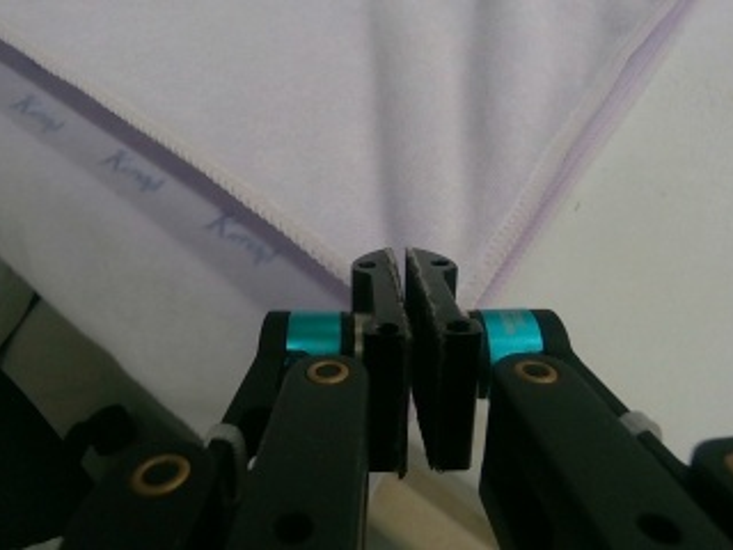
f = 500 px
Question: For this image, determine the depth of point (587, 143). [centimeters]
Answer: Its depth is about 19.2 centimeters.

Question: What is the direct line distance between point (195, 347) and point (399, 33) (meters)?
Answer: It comes to 0.158 meters.

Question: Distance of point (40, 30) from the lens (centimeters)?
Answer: Point (40, 30) sits about 21.0 centimeters away.

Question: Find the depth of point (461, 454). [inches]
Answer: The depth is 3.2 inches.

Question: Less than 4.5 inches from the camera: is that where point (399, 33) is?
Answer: no

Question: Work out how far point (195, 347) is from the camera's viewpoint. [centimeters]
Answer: Somewhere near 13.3 centimeters.

